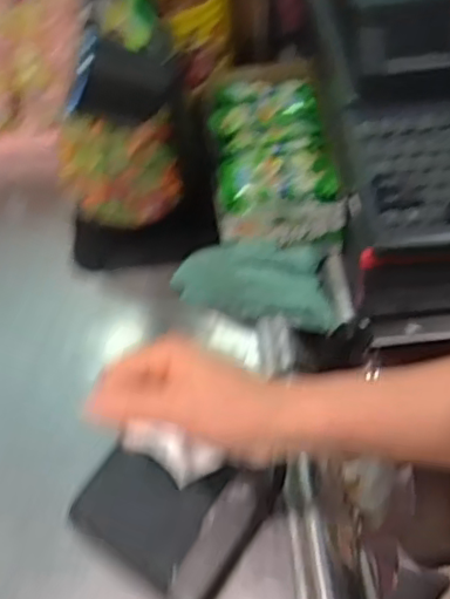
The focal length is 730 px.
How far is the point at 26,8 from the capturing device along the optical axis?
2.647ft

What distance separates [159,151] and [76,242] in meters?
0.145

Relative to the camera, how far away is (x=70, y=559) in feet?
2.037

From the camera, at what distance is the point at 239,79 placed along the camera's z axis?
0.825 metres

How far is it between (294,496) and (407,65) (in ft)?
1.310

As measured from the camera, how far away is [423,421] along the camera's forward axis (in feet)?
1.402

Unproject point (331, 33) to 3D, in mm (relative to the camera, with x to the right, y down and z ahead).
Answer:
(111, -278, 736)

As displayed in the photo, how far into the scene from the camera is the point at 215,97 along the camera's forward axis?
0.819 m

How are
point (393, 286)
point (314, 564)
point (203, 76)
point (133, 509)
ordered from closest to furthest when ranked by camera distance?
point (133, 509) < point (314, 564) < point (393, 286) < point (203, 76)

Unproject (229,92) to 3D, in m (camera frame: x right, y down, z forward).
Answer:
(0.005, -0.239, 0.820)

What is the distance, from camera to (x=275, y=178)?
742 mm

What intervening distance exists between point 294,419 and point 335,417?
24 millimetres

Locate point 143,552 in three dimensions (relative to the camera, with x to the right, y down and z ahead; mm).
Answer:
(-54, 167, 501)

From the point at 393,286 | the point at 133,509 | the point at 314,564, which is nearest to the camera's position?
the point at 133,509

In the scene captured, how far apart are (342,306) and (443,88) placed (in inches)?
9.07

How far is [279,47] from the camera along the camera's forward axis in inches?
38.48

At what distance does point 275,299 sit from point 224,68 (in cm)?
29.1

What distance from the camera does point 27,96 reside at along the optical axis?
2.695ft

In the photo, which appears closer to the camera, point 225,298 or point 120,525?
point 120,525

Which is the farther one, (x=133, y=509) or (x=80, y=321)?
(x=80, y=321)

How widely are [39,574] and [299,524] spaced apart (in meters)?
0.215

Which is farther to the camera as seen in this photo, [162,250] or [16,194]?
[16,194]

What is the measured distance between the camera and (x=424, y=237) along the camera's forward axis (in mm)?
626
